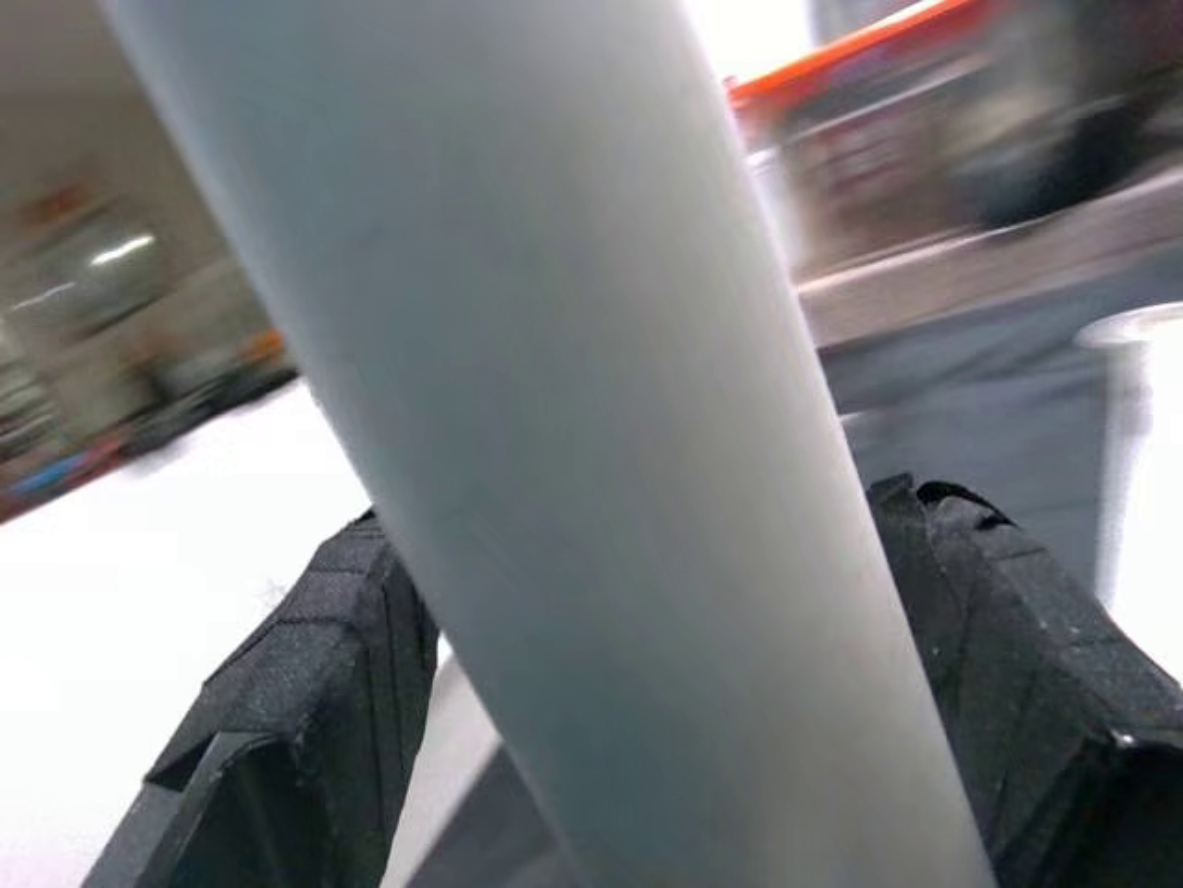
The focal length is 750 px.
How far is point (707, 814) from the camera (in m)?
0.062
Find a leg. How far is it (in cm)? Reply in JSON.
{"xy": [557, 372], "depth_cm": 5.5}
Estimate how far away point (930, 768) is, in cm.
7.3
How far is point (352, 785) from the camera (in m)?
0.068
